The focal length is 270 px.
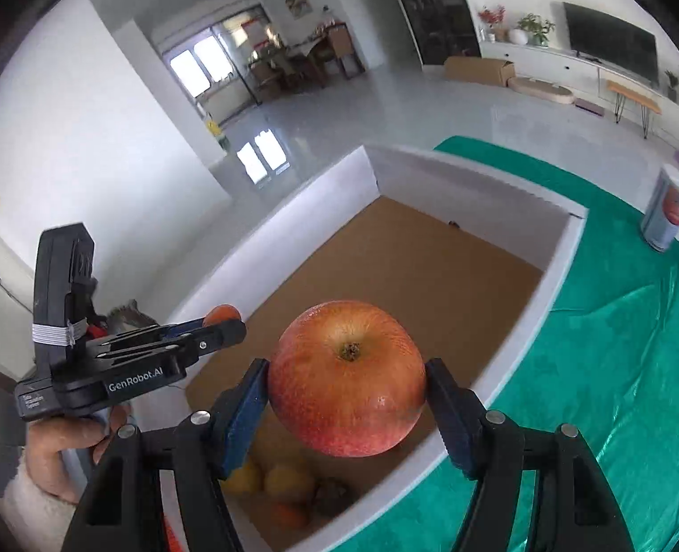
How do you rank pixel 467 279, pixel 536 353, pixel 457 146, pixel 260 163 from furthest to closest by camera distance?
pixel 260 163, pixel 457 146, pixel 467 279, pixel 536 353

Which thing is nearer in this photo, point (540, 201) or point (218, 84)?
point (540, 201)

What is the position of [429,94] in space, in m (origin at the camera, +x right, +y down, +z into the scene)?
(0.781, -1.630, 1.959)

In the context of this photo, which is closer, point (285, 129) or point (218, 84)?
point (285, 129)

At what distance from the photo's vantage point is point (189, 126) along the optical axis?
2383 millimetres

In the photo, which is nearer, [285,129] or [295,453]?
[295,453]

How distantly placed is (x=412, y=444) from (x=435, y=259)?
20.3 centimetres

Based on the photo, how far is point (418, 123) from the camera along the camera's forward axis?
1678 millimetres

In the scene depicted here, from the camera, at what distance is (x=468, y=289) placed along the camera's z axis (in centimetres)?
26.7

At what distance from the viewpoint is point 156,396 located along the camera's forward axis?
298mm

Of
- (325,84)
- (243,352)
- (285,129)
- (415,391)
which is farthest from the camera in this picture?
(325,84)

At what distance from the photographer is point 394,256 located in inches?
13.13

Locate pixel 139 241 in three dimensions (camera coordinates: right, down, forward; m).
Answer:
(-1.444, -0.270, 1.591)

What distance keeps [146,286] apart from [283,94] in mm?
4001

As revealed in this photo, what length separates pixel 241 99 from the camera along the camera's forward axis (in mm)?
4048

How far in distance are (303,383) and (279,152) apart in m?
2.490

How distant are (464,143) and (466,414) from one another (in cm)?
50.8

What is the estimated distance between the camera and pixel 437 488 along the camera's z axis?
0.172m

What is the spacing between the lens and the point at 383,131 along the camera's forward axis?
1.767 metres

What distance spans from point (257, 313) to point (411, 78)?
3187 mm

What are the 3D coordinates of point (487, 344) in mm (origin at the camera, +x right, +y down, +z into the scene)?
(140, 64, 227)

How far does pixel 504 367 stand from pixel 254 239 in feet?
0.985

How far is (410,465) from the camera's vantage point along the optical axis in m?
0.120
